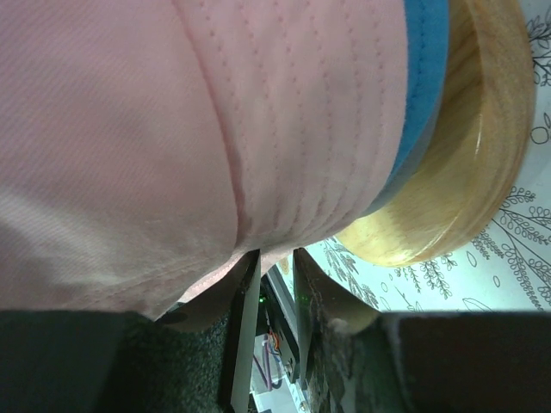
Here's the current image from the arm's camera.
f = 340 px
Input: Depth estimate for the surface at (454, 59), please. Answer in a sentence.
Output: The distance between the lens and the surface at (454, 59) is 0.110 m.
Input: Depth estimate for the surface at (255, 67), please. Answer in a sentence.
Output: The distance between the lens and the surface at (255, 67) is 0.075 m.
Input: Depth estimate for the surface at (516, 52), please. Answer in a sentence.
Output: The distance between the lens and the surface at (516, 52) is 0.103 m.
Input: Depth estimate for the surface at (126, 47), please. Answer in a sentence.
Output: The distance between the lens and the surface at (126, 47) is 0.062 m.
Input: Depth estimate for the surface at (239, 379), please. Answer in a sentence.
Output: The distance between the lens and the surface at (239, 379) is 0.068 m.
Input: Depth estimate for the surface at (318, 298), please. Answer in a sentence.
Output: The distance between the lens and the surface at (318, 298) is 0.088 m.
